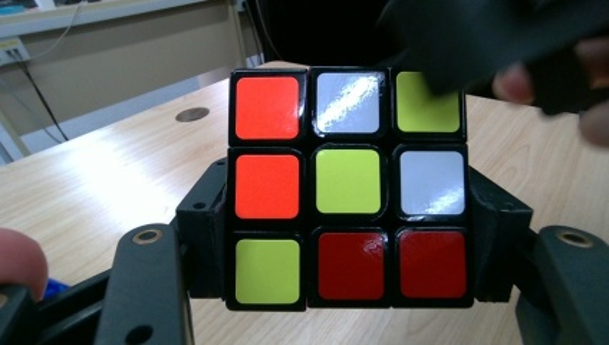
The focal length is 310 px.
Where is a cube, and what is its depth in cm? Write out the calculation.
Pixel: (348, 194)
Opposite edges: (316, 181), (379, 181)
Span in the image = 379 - 316 = 63 px
Physical span: about 1.5 cm
Distance = focal length * physical span / span in the image = 310 * 1.5 / 63 = 7.4 cm
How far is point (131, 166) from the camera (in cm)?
35.1
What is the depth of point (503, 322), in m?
0.175
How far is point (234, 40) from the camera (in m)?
1.826
